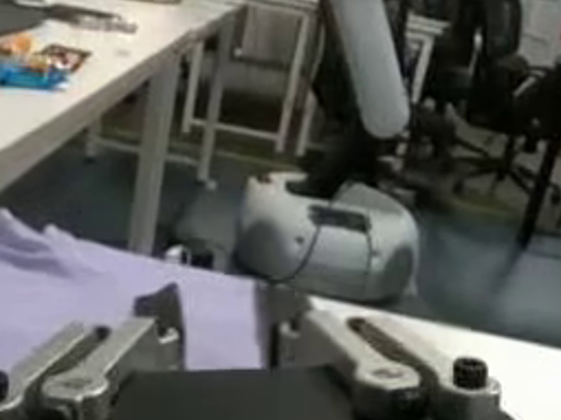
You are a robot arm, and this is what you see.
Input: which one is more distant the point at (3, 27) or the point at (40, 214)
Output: The point at (40, 214).
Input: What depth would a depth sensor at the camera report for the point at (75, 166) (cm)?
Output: Approximately 296 cm.
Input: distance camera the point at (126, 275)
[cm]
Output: Approximately 47 cm.
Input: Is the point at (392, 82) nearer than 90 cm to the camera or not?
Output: Nope.
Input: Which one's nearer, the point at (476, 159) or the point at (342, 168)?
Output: The point at (342, 168).
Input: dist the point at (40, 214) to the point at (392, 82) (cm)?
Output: Approximately 125 cm.
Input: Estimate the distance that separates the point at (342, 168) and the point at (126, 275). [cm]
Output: Approximately 191 cm.
